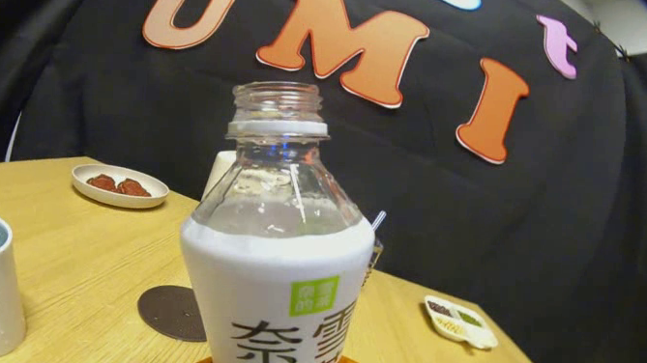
Depth reading at the dark round coaster @ 170,312? In inches, please.
Answer: roughly 8.7 inches
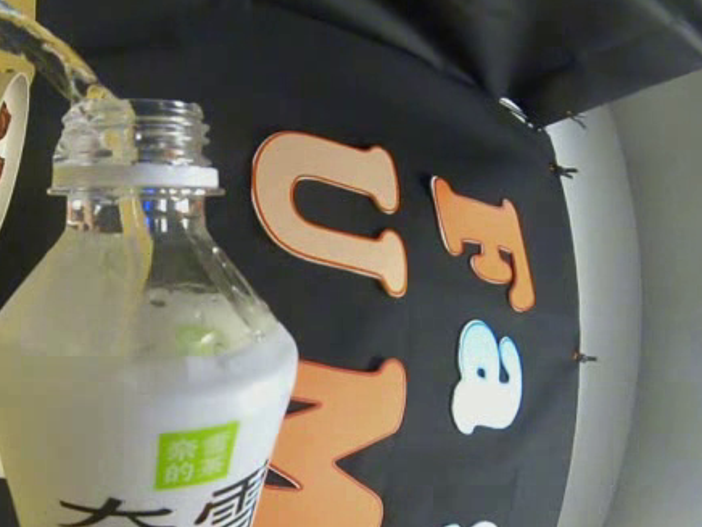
Depth reading at the bottle @ 137,414? In inches, please.
Answer: roughly 2.6 inches
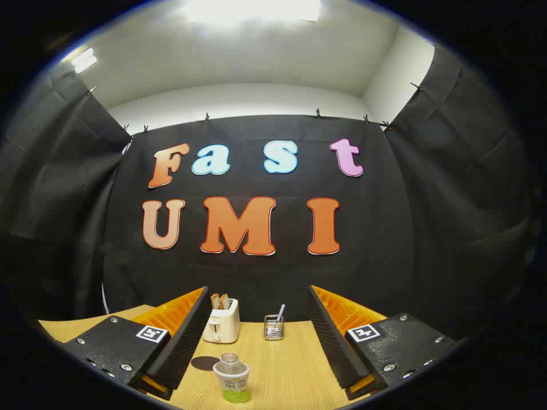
Depth reading at the spot at pixel 125,152? In inches, please.
Answer: roughly 45.1 inches
